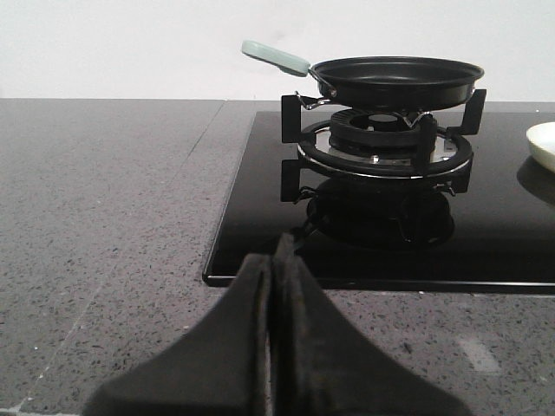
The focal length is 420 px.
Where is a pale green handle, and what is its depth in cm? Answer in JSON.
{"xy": [288, 62], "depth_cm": 36.5}
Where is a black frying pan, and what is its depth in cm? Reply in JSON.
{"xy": [349, 87], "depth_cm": 36.4}
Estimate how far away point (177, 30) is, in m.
0.675
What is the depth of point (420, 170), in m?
0.382
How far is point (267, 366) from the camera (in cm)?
10.4
